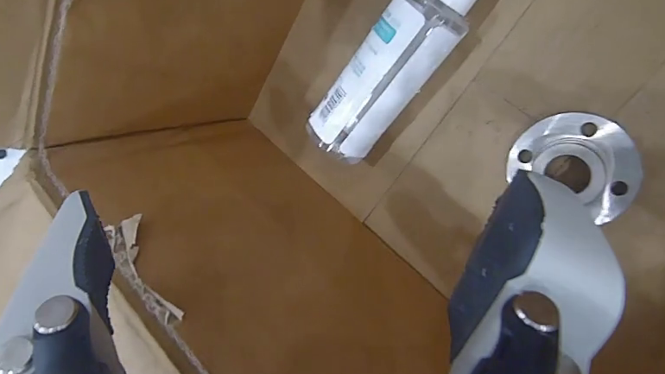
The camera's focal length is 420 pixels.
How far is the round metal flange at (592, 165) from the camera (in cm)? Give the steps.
Real size: about 5.5 cm
Endpoints: (524, 133), (638, 188)
Apparent size = sqrt((638 - 524)^2 + (188 - 133)^2) = 127 px
Depth = focal length * real size / apparent size = 420 * 5.5 / 127 = 18.2 cm
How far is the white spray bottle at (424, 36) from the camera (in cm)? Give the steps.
Real size: about 3.6 cm
Endpoints: (388, 6), (447, 55)
Apparent size = sqrt((447 - 388)^2 + (55 - 6)^2) = 77 px
Depth = focal length * real size / apparent size = 420 * 3.6 / 77 = 19.6 cm
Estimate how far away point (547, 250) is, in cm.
8.2
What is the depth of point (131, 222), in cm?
17.8
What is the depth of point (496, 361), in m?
0.071
